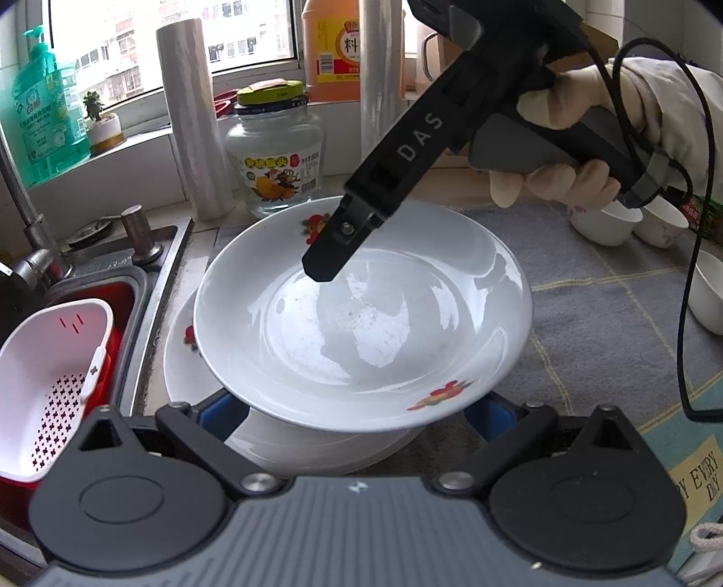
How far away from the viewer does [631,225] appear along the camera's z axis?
284mm

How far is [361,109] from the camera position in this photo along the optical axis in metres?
0.346

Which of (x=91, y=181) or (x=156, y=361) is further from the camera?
(x=91, y=181)

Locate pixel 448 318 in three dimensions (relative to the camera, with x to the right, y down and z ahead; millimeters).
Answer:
(46, 8, 169)

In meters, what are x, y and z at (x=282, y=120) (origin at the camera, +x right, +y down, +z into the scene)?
(-0.077, -0.189, 0.306)

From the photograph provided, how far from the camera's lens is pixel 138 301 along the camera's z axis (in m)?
0.282

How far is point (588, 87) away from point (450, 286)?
135 millimetres

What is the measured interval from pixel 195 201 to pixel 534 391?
406mm

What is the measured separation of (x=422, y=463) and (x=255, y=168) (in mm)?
310

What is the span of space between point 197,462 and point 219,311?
0.341 ft

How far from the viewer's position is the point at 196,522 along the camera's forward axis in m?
0.046

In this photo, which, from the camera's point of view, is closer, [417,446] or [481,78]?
[481,78]

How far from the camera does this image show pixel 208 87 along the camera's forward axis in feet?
0.961

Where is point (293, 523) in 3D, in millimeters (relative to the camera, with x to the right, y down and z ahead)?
(-11, 38, 49)

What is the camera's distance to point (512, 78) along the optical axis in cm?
11.1

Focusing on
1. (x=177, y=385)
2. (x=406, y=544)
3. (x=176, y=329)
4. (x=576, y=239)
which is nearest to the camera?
(x=406, y=544)

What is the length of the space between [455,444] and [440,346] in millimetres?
65

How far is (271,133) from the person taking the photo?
308 millimetres

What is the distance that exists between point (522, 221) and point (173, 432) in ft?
1.321

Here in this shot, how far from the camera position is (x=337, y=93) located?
0.389m

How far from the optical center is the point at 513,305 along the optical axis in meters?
0.140

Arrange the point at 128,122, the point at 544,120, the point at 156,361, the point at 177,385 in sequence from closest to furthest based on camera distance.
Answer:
the point at 544,120 < the point at 177,385 < the point at 156,361 < the point at 128,122

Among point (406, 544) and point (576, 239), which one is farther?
point (576, 239)
